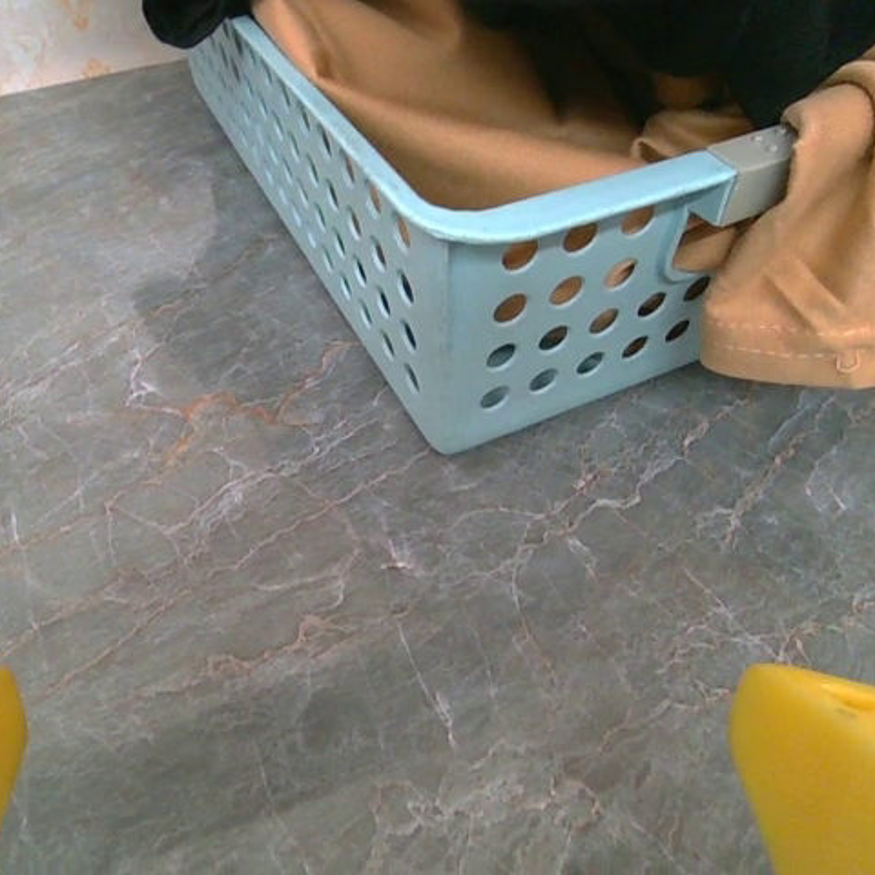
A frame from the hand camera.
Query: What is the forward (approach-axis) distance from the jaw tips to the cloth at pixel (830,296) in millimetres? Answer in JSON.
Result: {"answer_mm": 85}
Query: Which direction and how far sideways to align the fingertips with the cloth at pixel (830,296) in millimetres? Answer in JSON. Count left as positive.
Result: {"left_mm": -100}
